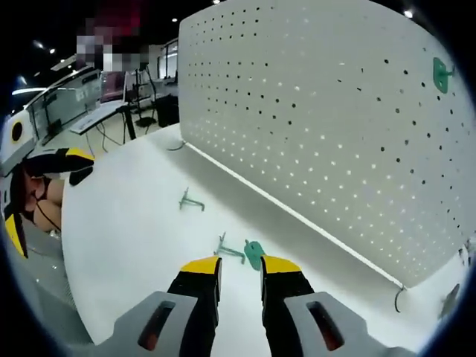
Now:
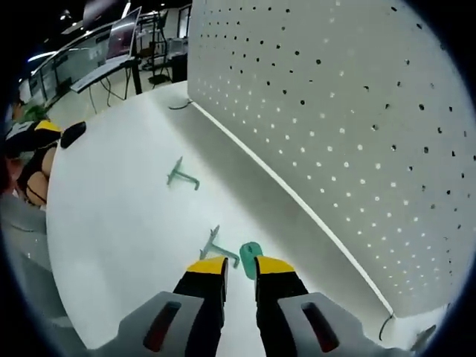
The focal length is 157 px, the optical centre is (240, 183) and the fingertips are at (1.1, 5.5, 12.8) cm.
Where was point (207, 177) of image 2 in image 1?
[212, 201]
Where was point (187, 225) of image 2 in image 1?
[200, 237]
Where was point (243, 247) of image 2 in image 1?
[247, 245]
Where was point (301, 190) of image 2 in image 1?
[296, 206]
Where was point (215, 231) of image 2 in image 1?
[223, 237]
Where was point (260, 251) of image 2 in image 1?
[261, 249]
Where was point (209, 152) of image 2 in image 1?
[209, 183]
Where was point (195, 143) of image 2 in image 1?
[197, 177]
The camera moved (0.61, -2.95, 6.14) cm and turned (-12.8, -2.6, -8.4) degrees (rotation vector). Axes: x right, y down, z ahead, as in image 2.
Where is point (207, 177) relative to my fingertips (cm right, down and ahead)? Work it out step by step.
In image 1: (212, 201)
Lens distortion: small
Without the rotation = (212, 201) rotated by (12.8, 2.6, 8.4) degrees = (220, 162)
Parallax in y = 162 - 177 = -15 px
Pixels from centre = 162 - 183 = -21 px
Depth = (focal length * move down - pixels from centre * move ahead) / parallax = (157 * (-2.95) - (-21) * 6.14) / (-15) = (-463.15 - (-128.94)) / (-15) = -334.21 / (-15) = 22.3 cm
Right of the camera = (x - centre x) * depth / focal length = (207 - 240) * 22.3 / 157 = -4.7 cm
Down from the camera = (y - centre y) * depth / focal length = (177 - 183) * 22.3 / 157 = -0.9 cm
Offset = (right, down, depth) - fingertips = (-4.7, -0.9, 22.3) - (1.1, 5.5, 12.8) = (-5.8, -6.4, 9.5) cm
Between the fingers? no
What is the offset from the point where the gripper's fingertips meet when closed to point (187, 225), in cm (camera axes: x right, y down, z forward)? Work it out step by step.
In image 1: (200, 237)
Lens distortion: small
Without the rotation = (200, 237) rotated by (12.8, 2.6, 8.4) degrees = (205, 194)
Parallax in y = 194 - 225 = -31 px
Pixels from centre = 194 - 183 = 11 px
Depth = (focal length * move down - pixels from centre * move ahead) / parallax = (157 * (-2.95) - 11 * 6.14) / (-31) = (-463.15 - 67.54) / (-31) = -530.69 / (-31) = 17.1 cm
Right of the camera ~ -6.1 cm
Down from the camera ~ 4.9 cm
Offset = (right, down, depth) - fingertips = (-6.1, 4.9, 17.1) - (1.1, 5.5, 12.8) = (-7.2, -0.6, 4.3) cm
Between the fingers? no
